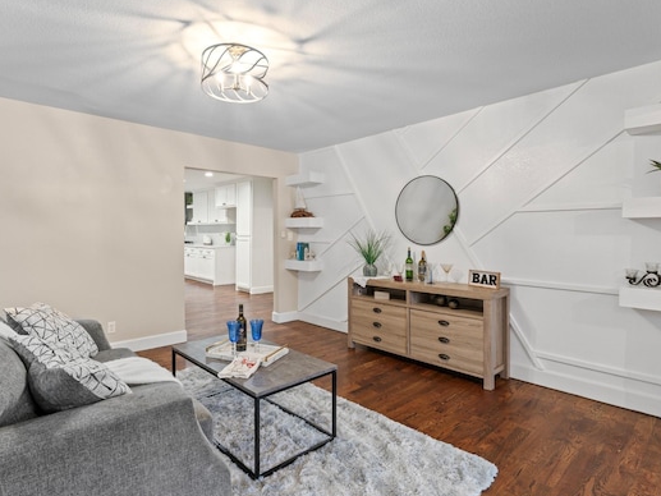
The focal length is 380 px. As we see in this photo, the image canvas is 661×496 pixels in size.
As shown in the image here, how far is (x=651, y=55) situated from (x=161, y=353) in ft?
15.2

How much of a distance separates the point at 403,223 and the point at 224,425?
2.74 meters

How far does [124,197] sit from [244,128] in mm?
1443

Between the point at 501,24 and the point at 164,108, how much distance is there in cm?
271

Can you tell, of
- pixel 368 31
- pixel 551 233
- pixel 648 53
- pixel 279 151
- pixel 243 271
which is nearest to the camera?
pixel 368 31

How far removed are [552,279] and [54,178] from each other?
4434 millimetres

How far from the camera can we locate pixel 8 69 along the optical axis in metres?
2.51

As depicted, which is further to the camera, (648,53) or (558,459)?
(648,53)

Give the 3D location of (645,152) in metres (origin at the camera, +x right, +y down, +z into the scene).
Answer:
(2.17, -0.66, 2.78)

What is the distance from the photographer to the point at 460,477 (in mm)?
1956

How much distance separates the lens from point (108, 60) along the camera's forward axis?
2.41 meters

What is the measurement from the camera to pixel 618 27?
226 centimetres

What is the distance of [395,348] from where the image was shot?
147 inches

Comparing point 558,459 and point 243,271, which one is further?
point 243,271

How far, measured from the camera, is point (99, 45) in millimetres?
2215

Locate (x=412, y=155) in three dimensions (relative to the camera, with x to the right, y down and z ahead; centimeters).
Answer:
(86, -99, 410)

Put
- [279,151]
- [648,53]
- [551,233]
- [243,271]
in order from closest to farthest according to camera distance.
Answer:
[648,53] → [551,233] → [279,151] → [243,271]

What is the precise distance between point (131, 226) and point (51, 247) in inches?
28.4

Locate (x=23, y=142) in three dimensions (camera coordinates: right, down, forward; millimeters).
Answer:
(-2712, -932, 3143)

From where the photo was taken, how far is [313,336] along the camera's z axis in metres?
4.59

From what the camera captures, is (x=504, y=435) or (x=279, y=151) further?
(x=279, y=151)

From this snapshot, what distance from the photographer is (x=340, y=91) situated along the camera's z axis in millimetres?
3077

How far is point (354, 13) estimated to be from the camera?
6.58 feet
